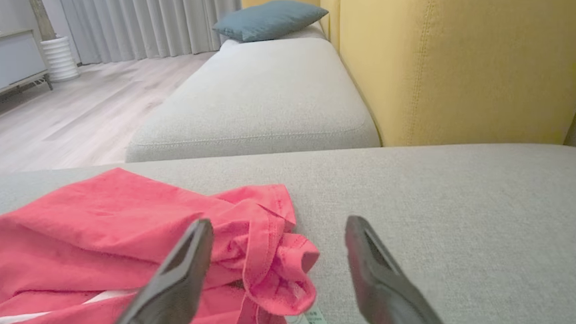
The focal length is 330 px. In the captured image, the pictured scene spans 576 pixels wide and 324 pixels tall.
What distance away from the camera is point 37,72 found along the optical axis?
269.0 cm

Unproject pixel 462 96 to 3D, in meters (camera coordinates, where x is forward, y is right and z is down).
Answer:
(0.570, 0.289, -0.107)

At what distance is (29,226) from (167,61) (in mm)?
3652

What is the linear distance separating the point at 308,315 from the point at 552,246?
0.755ft

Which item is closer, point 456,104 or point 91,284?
point 91,284

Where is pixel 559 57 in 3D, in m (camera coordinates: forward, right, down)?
(0.537, 0.423, -0.163)

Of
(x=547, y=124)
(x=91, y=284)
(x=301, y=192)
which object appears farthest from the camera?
(x=547, y=124)

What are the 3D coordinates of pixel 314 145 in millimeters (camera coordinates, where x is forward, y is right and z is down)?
(676, 53, -32)

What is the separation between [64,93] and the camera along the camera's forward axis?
2.685 m

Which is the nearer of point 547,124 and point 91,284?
point 91,284

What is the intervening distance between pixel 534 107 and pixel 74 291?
69.7 cm

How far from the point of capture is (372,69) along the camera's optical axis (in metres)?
0.820

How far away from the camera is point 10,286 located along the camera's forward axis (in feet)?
0.750

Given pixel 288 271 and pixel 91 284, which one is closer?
pixel 288 271

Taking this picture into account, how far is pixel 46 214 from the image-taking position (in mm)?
252

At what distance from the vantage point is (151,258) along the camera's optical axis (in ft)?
0.752

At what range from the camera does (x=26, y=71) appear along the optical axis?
2.577m

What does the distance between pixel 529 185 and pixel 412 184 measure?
0.130m

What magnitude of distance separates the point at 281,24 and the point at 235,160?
1375 mm

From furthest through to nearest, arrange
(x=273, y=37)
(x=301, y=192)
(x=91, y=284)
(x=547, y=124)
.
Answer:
(x=273, y=37)
(x=547, y=124)
(x=301, y=192)
(x=91, y=284)

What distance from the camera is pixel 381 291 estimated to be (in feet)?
0.256

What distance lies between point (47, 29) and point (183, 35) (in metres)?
1.284

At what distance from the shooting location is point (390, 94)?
672 millimetres
